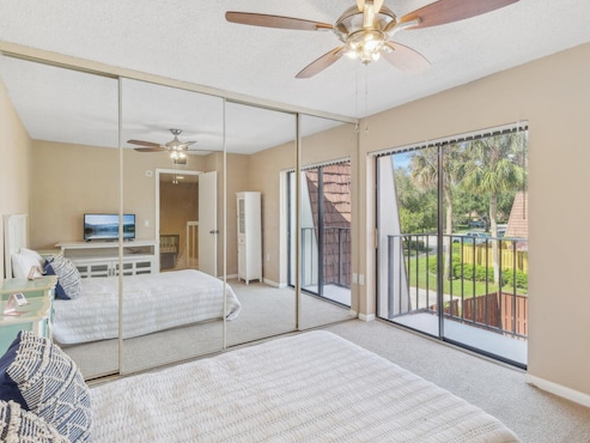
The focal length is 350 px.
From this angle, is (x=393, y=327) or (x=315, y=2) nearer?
(x=315, y=2)

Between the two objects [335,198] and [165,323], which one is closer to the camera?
[165,323]

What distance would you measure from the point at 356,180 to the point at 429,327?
1889 mm

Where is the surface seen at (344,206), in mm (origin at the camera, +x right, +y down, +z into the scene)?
(626, -187, 4332)

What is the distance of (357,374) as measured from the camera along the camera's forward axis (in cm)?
175

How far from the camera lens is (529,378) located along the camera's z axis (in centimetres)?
257

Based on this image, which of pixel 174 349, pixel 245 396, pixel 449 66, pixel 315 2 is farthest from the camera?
pixel 174 349

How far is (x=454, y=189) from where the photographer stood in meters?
3.33

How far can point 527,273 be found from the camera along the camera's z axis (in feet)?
9.05

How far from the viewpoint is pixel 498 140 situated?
2.93m

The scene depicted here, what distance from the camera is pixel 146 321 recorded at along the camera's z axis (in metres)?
3.30

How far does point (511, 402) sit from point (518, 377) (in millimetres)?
428

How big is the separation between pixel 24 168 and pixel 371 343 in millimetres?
3312

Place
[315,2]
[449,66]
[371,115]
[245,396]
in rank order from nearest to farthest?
[245,396]
[315,2]
[449,66]
[371,115]

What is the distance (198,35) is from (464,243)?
3.00m

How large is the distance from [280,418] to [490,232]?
271 centimetres

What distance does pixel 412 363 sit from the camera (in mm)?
2970

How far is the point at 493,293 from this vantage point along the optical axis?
3472 mm

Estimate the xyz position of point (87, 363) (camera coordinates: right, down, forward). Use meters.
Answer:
(-1.64, 1.13, 2.93)

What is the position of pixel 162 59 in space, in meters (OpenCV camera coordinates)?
(-0.98, -1.21, 2.70)

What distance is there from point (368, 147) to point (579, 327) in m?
2.69

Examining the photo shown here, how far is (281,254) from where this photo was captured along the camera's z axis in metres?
4.20
